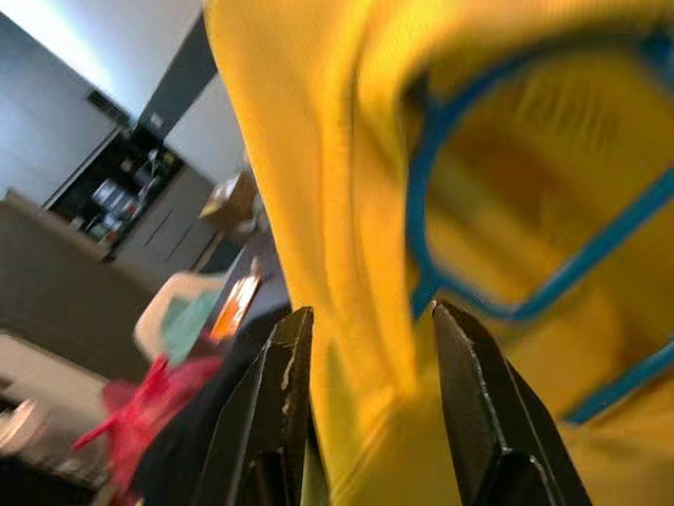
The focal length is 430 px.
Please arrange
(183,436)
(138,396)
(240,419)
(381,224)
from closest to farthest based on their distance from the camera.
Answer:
(240,419), (381,224), (183,436), (138,396)

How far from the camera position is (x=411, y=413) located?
0.115 m

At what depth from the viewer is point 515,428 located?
0.068 m

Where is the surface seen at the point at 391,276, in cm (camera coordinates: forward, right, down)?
(10.3, 1.2, 0.6)

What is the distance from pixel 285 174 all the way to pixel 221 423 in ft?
0.193

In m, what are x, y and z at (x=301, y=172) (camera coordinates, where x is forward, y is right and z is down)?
(0.104, -0.010, -0.020)

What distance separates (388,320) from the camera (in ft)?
0.353

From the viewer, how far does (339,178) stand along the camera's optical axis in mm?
98

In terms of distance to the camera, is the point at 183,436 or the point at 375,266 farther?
the point at 183,436

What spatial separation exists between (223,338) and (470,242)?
0.784 meters

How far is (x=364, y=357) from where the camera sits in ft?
0.365

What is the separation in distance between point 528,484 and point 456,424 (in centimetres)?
2.2

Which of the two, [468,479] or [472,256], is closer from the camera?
[468,479]

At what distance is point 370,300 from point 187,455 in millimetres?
467

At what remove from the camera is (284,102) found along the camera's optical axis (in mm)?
101

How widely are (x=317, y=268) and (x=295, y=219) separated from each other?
1.4 centimetres

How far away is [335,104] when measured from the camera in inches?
3.65

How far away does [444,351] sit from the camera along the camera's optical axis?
9.4 cm

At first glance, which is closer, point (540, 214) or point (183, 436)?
point (540, 214)

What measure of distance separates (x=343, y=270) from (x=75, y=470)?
2.562 feet

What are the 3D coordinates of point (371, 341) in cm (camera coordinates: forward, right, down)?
(11.0, 0.8, 2.3)

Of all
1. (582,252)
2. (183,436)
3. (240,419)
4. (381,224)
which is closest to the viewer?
(240,419)

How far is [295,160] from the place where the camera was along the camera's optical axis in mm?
105
